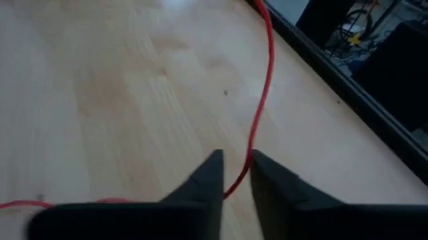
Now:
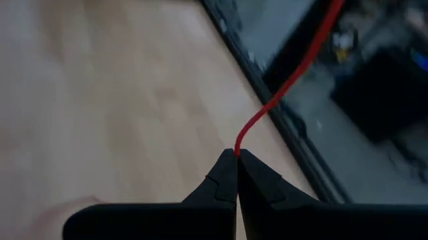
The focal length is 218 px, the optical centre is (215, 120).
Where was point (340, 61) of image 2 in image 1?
[354, 46]
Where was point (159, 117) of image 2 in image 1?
[160, 70]
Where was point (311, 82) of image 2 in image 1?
hidden
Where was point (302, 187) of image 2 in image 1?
[393, 164]
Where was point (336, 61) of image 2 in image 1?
[348, 47]
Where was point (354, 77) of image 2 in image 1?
[373, 61]
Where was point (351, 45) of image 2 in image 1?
[364, 29]
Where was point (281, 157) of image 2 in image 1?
[348, 122]
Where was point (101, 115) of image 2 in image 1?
[67, 65]
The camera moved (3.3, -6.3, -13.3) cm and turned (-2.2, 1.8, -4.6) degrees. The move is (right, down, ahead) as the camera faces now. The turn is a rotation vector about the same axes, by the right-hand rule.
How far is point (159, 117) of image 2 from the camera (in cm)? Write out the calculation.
Match in image 1: (160, 70)
Lens distortion: small
Corrected for the turn = (160, 70) rotated by (2.2, -1.8, 4.6) degrees = (157, 56)
Shift in y = 56 - 117 = -61 px
Pixels from centre = 56 - 120 = -64 px
Depth = (focal length * move down - pixels from centre * move ahead) / shift = (218 * (-6.3) - (-64) * (-13.3)) / (-61) = (-1373.4 - 851.2) / (-61) = -2224.6 / (-61) = 36.5 cm
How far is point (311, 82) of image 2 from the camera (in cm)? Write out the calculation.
Match in image 1: hidden, so can't triangulate
Depth ~ 205.9 cm
